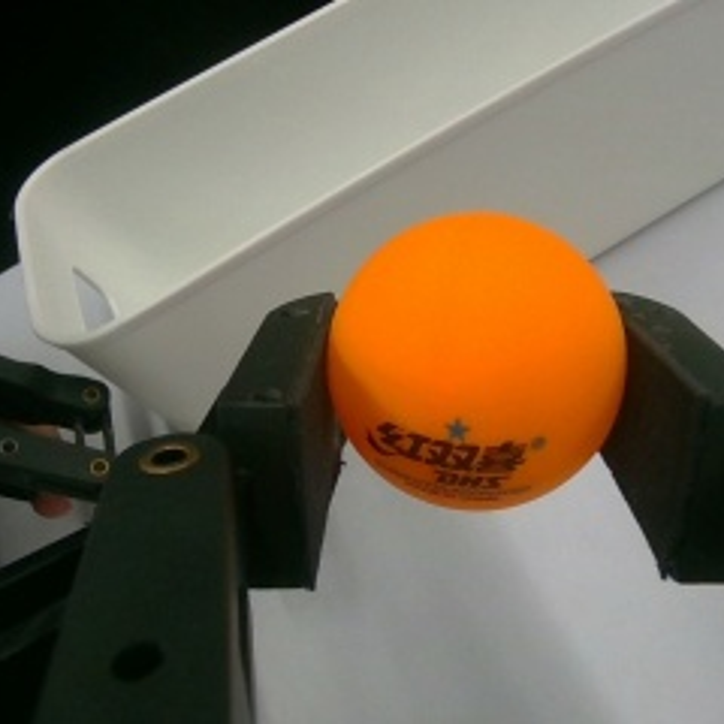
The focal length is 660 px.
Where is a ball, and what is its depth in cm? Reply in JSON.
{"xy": [478, 342], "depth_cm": 8.3}
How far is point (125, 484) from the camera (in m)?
0.069
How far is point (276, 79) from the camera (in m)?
0.247
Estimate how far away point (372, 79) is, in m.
0.264
